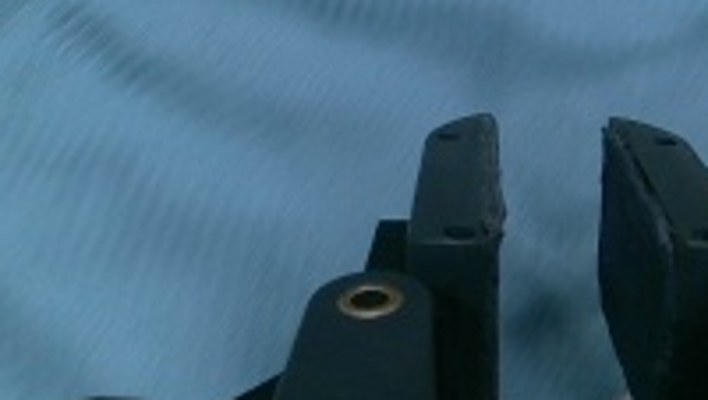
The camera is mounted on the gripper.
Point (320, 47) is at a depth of 15 centimeters.
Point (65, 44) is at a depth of 16 centimeters.
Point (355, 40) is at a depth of 15 centimeters.
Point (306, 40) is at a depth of 15 centimeters.
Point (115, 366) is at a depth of 13 centimeters.
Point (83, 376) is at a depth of 13 centimeters.
